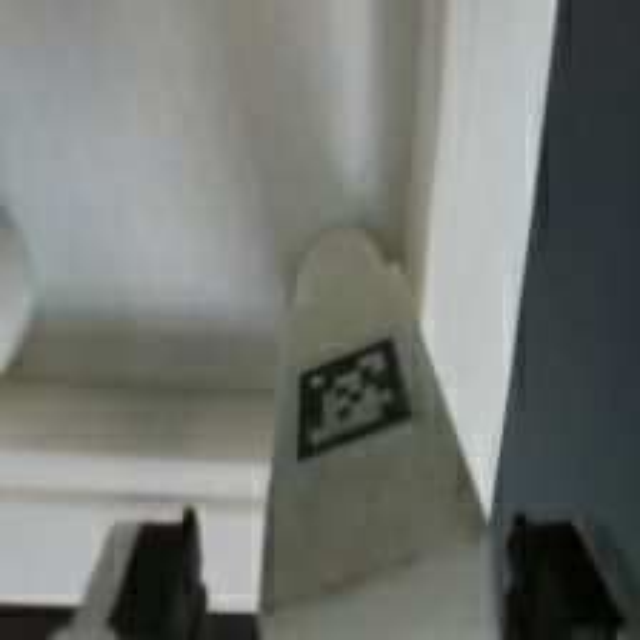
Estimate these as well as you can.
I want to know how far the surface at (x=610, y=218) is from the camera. Around 15.4 centimetres.
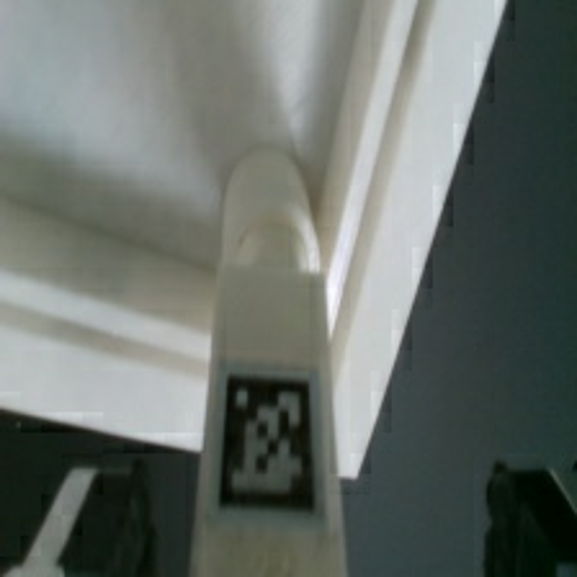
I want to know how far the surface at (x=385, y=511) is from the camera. Around 21.6 centimetres.
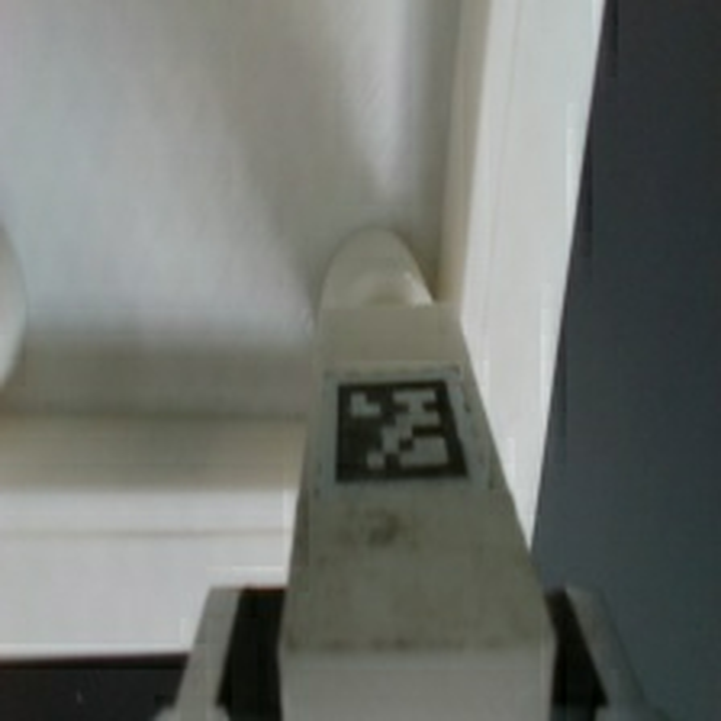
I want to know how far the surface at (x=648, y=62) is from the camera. Around 15.2 centimetres.
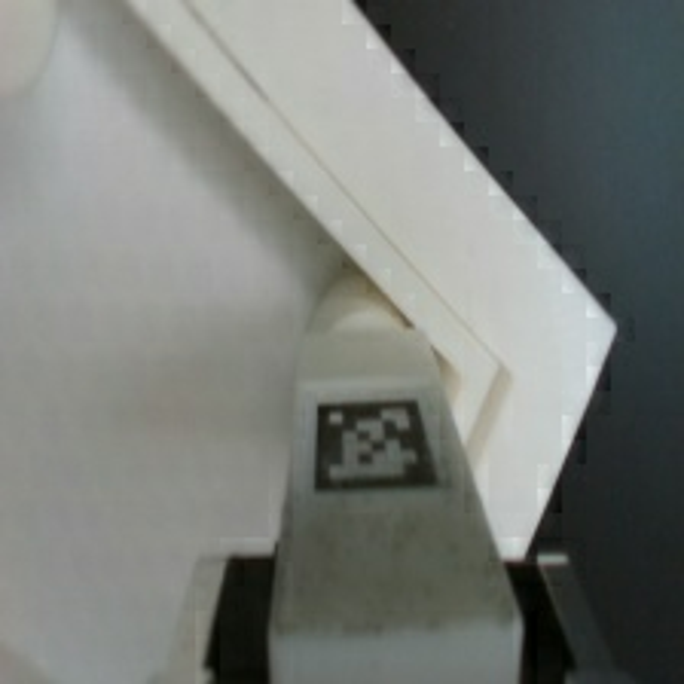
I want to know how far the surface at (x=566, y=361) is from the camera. Around 12.5 centimetres.
